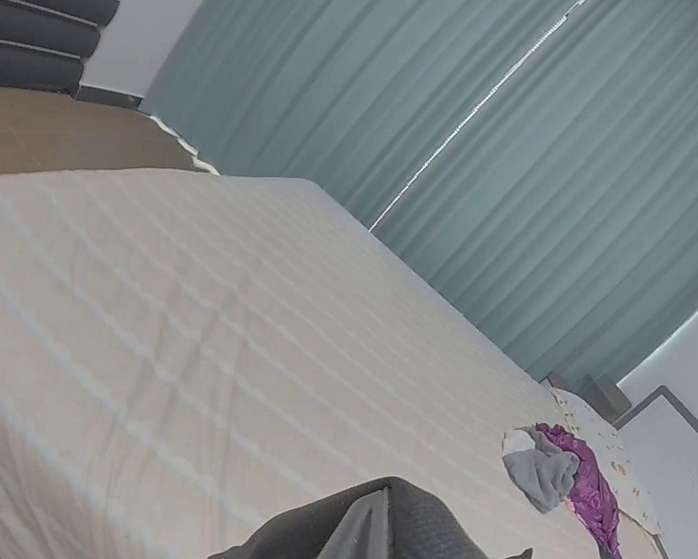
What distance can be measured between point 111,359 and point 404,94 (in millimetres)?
1772

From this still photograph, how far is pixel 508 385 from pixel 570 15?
5.889ft

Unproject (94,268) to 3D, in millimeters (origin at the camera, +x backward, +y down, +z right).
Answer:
(-432, -20, -329)

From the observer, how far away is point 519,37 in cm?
151.0

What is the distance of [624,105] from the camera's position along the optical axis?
1.445 meters

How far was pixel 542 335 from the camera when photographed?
6.017 ft

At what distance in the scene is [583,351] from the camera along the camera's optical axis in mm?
1795

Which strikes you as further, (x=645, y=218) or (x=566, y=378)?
(x=566, y=378)

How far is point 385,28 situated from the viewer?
5.460ft

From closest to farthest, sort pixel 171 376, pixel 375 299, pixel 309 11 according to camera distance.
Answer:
pixel 171 376 → pixel 375 299 → pixel 309 11

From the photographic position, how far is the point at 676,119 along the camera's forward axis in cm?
137.6

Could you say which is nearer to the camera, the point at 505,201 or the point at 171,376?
the point at 171,376

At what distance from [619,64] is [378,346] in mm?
1871

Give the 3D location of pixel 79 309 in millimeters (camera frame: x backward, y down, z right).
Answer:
(-371, 27, -305)

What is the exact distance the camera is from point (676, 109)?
1363 mm

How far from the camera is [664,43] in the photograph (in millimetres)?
1296

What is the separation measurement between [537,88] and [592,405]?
173.8 centimetres

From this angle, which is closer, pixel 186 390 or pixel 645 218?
pixel 186 390

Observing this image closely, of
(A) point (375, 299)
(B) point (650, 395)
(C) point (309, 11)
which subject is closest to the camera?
(A) point (375, 299)

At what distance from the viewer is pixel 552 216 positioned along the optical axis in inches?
66.00

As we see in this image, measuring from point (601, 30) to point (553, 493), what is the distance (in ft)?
6.708

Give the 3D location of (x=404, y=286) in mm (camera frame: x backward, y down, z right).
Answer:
(-1300, 24, 196)

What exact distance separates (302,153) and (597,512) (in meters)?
1.979
